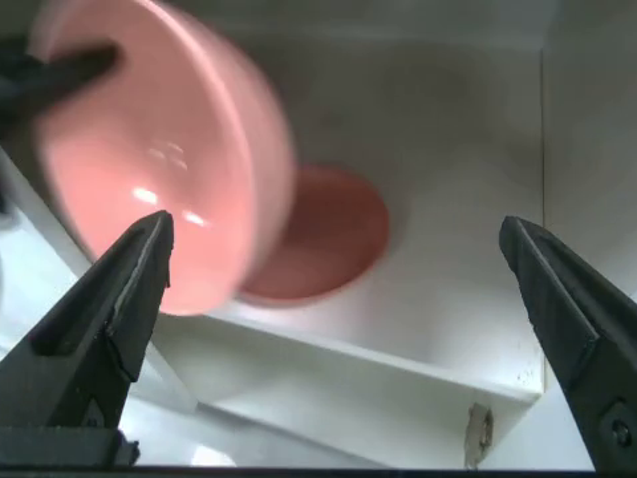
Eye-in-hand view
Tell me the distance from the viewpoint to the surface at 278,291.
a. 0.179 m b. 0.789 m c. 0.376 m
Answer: c
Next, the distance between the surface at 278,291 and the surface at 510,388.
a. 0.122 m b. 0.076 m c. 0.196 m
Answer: c
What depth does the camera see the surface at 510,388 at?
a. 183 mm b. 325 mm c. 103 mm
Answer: b
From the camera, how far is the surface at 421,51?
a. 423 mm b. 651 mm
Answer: b
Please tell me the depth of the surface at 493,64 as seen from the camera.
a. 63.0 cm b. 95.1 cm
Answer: a
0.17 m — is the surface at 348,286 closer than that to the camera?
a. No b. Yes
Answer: a
